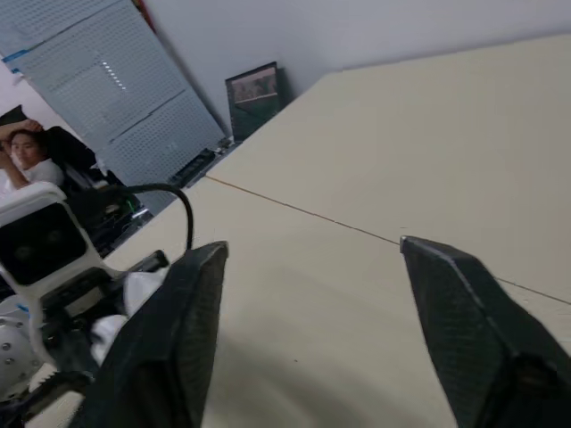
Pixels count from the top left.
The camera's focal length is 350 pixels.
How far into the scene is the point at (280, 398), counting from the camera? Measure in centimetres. 25.9 centimetres from the camera.
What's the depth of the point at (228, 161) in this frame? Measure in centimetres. Approximately 74.5 centimetres.
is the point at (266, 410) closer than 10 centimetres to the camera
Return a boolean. False
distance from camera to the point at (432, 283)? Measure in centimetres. 8.4 centimetres.
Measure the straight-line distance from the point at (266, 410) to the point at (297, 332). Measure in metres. About 0.066 metres.
